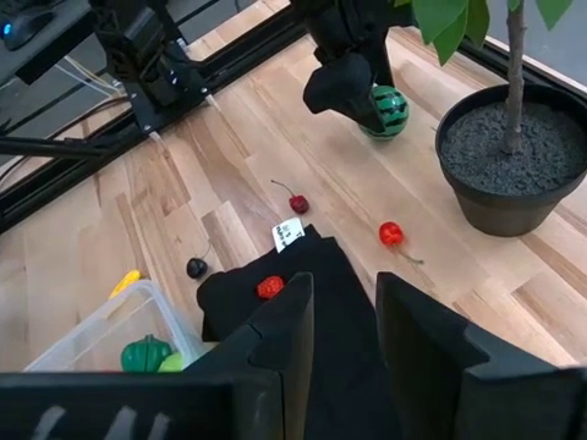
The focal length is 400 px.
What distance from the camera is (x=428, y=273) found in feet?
1.242

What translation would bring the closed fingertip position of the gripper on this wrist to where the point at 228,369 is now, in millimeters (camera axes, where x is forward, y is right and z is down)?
(-50, -26, 3)

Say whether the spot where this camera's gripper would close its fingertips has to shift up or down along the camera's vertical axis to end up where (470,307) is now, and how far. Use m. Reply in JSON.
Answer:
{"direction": "down", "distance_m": 0.060}

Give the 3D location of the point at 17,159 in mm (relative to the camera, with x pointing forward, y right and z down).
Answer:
(762, -516, -114)

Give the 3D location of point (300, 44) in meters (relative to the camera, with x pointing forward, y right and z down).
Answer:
(0.657, 0.012, -0.292)

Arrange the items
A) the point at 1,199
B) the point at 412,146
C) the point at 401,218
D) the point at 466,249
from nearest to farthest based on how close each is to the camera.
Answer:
the point at 466,249, the point at 401,218, the point at 412,146, the point at 1,199

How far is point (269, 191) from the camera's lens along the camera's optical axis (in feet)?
1.663

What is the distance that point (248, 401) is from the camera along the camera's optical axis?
0.134 feet

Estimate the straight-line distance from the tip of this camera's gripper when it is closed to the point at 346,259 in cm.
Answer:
30.7

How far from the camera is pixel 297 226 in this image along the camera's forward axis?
1.506ft

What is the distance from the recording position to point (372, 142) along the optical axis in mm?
490

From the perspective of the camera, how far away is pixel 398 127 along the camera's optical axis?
0.455 metres

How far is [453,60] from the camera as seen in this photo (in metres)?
0.514

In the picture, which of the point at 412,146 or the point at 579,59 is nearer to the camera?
the point at 412,146

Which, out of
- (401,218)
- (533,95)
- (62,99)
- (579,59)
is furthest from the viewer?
(62,99)

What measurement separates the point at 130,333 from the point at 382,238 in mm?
307

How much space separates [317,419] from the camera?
1.112 feet

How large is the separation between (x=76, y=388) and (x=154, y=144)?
2.155ft

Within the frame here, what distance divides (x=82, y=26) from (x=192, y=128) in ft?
1.753

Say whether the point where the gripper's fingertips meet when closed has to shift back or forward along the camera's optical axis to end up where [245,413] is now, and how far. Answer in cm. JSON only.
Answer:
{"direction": "back", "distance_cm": 6.9}

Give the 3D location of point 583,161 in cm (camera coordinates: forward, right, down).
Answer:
(29.1, 22.3, -4.5)

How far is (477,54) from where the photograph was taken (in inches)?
19.41

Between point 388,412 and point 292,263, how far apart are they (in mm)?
174

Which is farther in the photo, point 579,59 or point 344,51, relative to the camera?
point 579,59

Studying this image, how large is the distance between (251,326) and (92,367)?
1.534 ft

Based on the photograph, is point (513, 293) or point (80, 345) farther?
point (80, 345)

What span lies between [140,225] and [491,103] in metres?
0.458
